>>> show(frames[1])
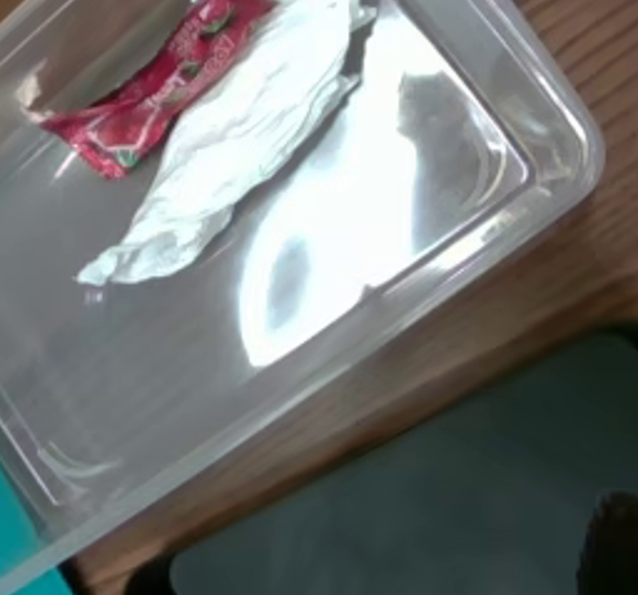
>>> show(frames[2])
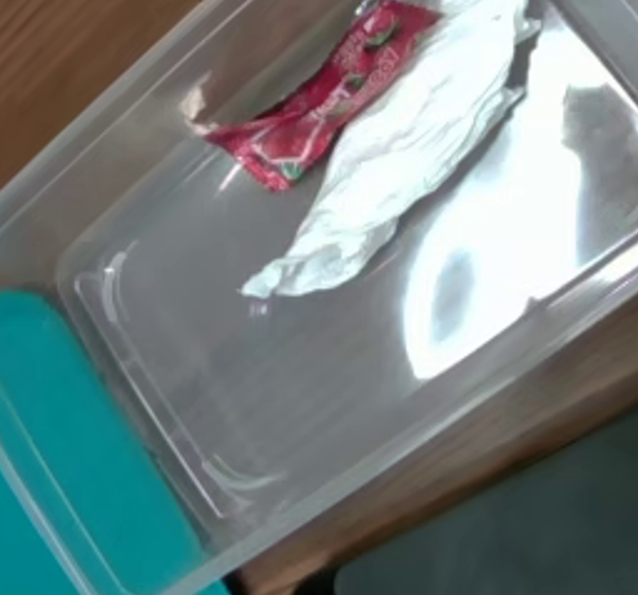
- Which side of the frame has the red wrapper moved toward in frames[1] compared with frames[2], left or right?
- left
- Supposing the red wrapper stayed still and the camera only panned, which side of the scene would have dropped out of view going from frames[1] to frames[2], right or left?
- right
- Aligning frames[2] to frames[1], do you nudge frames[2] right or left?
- left
